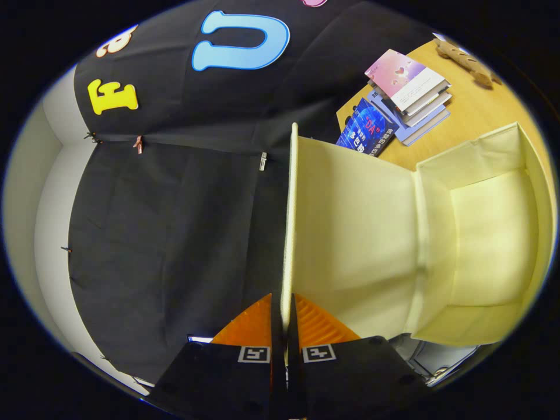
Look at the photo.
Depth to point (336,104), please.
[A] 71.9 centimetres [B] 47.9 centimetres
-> A
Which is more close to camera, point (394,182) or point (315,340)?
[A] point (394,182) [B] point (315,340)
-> B
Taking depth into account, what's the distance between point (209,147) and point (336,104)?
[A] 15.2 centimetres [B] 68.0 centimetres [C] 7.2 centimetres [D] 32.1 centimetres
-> B
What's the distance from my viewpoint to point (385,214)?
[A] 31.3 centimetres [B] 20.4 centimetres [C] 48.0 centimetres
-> B
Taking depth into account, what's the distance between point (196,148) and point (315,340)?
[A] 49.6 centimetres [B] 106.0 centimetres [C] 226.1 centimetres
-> B
